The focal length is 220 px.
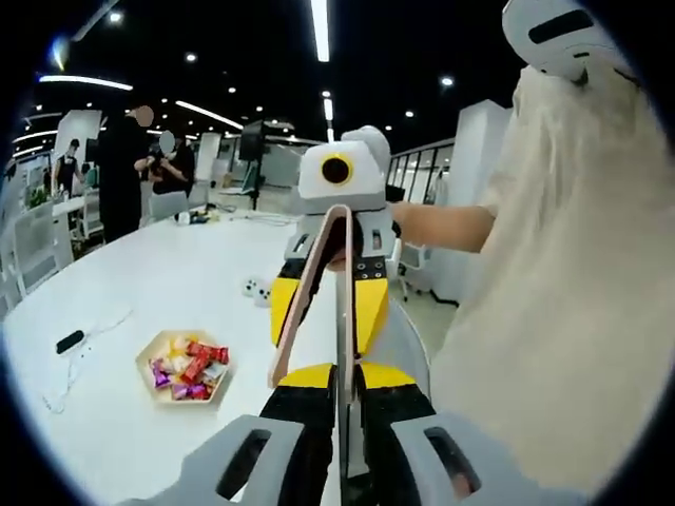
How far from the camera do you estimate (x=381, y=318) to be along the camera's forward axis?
13.0 centimetres

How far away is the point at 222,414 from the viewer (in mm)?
278

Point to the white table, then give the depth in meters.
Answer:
(158, 274), 0.596 meters

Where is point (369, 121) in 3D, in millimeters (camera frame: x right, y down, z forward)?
(610, -3049, 4292)

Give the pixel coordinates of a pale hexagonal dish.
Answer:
(149, 356)

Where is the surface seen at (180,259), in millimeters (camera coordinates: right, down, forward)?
(-653, 5, 734)

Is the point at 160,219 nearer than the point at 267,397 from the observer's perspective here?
No

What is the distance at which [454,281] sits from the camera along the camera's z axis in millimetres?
2338

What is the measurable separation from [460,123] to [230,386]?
3.411m

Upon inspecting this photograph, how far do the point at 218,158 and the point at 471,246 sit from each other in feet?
22.114

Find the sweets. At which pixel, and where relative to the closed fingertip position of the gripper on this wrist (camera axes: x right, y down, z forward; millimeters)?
(190, 369), offset (-284, 159, 187)

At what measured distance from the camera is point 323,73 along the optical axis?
8.659 feet

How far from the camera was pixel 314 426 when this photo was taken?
0.181ft

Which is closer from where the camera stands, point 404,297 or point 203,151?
point 404,297

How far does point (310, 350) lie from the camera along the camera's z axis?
49.8 cm

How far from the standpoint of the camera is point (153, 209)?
1067mm

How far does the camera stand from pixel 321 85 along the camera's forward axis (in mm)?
3064

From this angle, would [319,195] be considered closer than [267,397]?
Yes

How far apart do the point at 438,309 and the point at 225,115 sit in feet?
19.324

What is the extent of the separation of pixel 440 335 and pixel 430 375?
1808 mm
